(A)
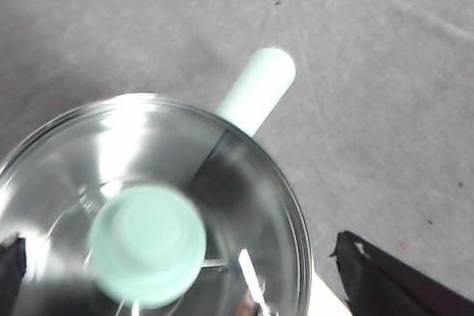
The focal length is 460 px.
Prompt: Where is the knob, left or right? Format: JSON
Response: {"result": "left"}

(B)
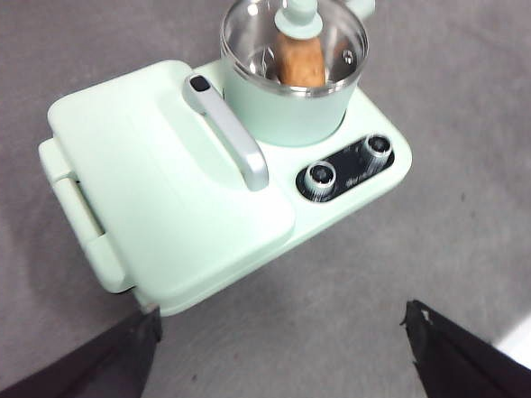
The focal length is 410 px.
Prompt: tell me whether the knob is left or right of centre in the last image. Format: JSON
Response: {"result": "right"}

